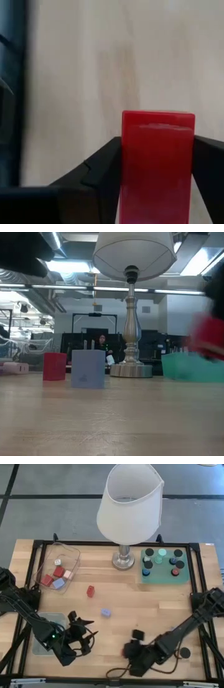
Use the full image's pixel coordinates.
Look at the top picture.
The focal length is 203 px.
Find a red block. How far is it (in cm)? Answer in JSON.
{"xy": [157, 156], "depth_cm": 9.0}
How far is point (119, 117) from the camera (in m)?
0.161
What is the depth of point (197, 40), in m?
0.175
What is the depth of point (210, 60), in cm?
16.9
